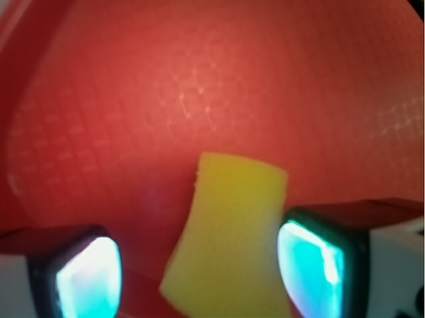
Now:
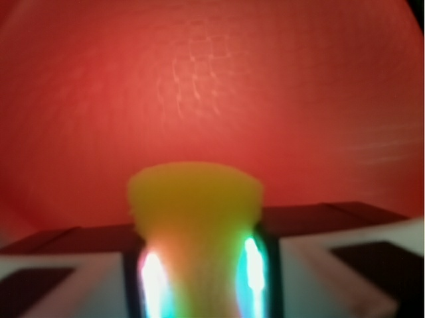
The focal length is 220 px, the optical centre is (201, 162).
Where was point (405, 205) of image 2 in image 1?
out of view
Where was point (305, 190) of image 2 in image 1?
[408, 170]
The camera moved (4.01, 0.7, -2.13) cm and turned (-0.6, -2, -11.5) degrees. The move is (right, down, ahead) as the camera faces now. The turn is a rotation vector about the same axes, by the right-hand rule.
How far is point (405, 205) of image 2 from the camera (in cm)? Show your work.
Match in image 1: out of view, so can't triangulate
Estimated depth ≈ 11.1 cm
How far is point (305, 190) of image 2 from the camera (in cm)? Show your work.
Match in image 1: (408, 170)
Lens distortion: too large to triangulate
Estimated depth ≈ 10.5 cm
